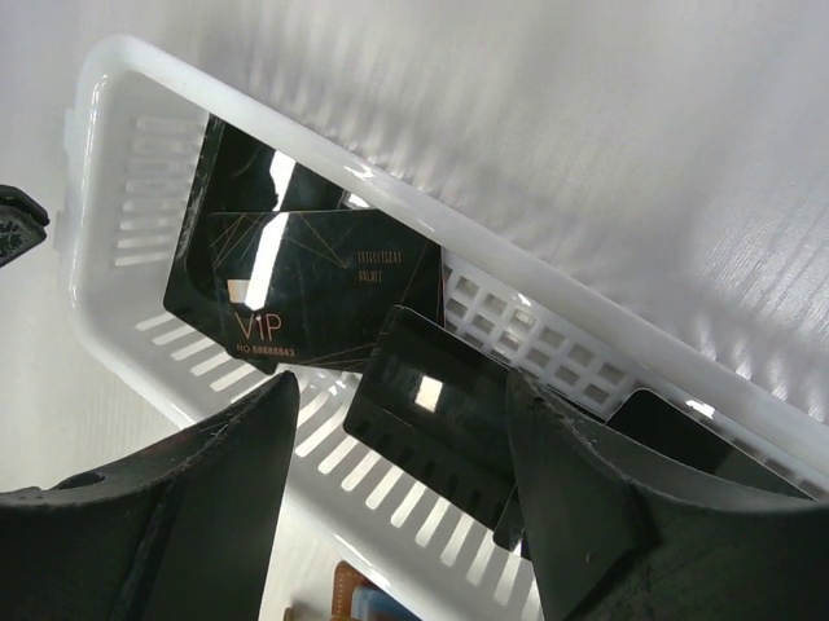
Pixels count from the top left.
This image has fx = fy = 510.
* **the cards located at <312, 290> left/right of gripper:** left
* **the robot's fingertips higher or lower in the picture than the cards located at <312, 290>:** lower
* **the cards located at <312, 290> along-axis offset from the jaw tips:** 3.7 centimeters
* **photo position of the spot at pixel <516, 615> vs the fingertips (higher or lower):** lower
